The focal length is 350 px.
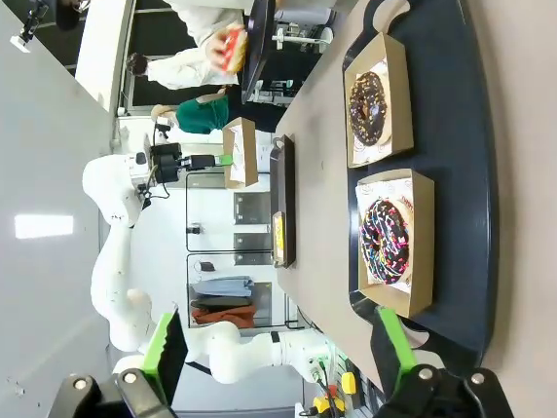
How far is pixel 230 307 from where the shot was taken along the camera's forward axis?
4.07 m

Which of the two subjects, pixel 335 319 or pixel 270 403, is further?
pixel 270 403

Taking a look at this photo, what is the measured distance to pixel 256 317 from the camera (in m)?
4.28

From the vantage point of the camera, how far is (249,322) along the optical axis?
160.26 inches

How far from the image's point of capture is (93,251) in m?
3.49

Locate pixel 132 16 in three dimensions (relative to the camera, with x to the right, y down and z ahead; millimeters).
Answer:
(-1922, -2584, 3953)

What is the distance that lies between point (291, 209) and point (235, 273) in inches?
135.14

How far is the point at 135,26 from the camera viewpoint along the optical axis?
3.98 m

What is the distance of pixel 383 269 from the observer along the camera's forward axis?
36.3cm

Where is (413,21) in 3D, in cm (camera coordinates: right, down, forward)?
(15.3, -21.3, 34.4)

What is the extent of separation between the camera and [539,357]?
0.19m

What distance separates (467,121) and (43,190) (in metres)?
2.98

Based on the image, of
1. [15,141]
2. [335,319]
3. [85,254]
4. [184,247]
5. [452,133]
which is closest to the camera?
[452,133]

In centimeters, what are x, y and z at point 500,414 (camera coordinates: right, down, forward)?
(5.9, 5.3, 6.9)

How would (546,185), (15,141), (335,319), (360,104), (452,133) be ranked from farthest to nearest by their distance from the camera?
(15,141)
(335,319)
(360,104)
(452,133)
(546,185)

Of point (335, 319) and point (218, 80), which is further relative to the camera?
point (218, 80)

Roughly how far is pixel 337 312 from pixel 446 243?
14.18 inches

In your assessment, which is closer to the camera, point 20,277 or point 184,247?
point 20,277

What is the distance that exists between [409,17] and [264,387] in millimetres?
4708

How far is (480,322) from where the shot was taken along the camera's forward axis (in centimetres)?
25.2

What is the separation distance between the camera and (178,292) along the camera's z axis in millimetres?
4159

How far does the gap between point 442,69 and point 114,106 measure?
14.403ft

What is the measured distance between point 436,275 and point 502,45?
8.69 inches
